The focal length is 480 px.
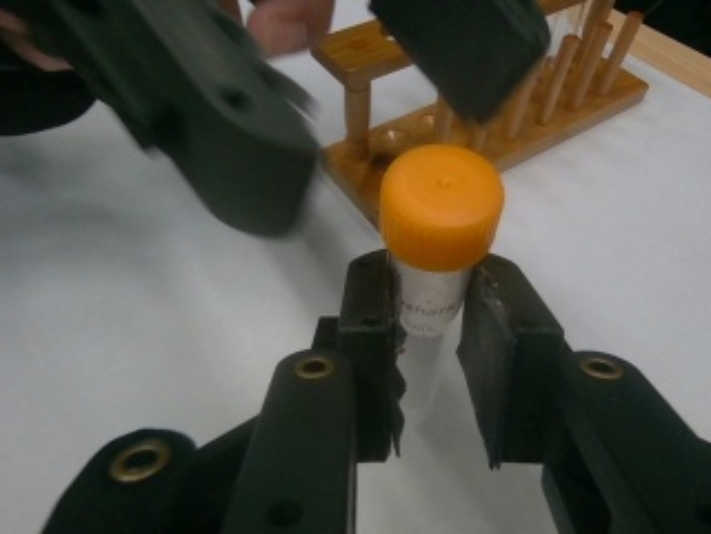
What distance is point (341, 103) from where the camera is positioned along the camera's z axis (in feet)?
1.158

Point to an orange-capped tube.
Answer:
(434,250)

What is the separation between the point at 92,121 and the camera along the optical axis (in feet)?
1.128

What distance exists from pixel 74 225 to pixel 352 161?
16.4cm

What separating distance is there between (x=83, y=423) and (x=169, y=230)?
0.366 feet

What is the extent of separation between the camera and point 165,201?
0.965 ft

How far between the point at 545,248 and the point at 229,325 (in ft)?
0.572

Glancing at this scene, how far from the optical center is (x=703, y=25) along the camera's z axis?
1.291 metres

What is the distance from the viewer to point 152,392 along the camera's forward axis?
220 mm

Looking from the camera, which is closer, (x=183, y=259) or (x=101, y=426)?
(x=101, y=426)

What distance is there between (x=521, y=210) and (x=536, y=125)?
0.214 ft

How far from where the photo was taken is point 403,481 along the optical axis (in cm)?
19.3

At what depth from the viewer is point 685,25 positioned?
4.230ft

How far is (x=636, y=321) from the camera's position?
236mm

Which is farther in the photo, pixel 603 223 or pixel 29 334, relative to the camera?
pixel 603 223

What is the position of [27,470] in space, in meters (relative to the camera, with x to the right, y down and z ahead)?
(-0.132, 0.082, 0.201)

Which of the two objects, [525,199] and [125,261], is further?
[525,199]

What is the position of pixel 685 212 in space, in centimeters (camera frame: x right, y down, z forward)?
(20.0, -3.3, 28.1)
